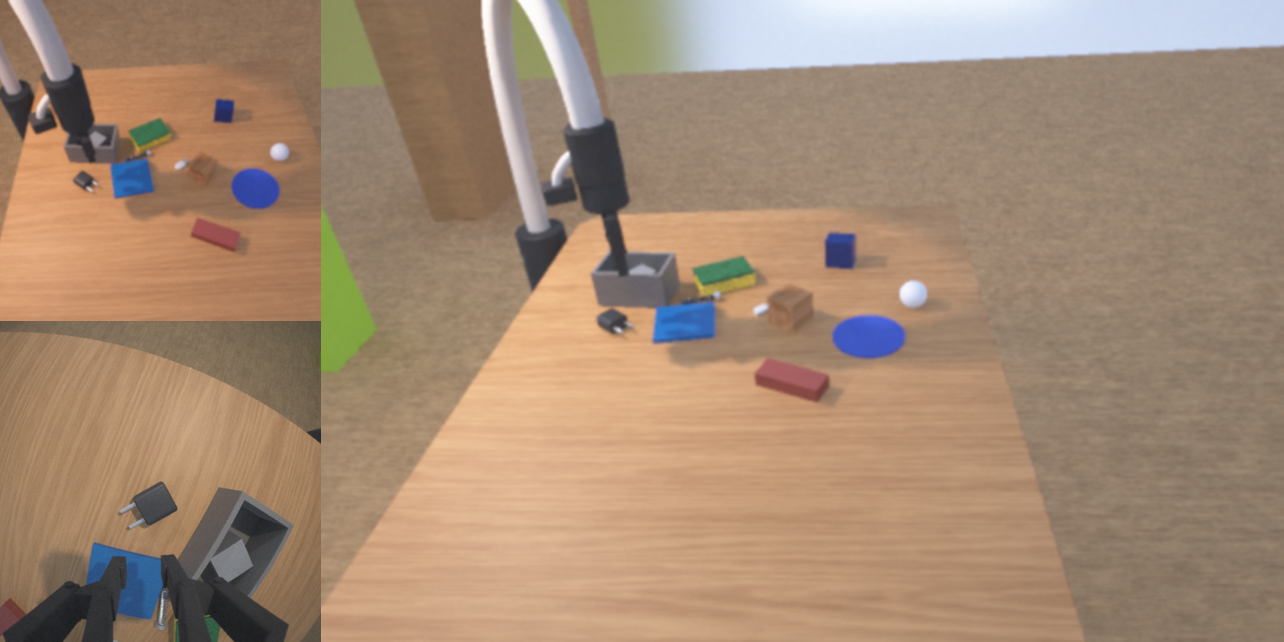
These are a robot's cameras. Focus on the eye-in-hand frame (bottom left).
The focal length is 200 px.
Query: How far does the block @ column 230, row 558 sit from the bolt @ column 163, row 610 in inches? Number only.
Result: 4.3
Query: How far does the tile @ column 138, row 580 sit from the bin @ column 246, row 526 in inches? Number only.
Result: 5.7
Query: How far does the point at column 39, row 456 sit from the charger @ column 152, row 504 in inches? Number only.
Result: 5.8
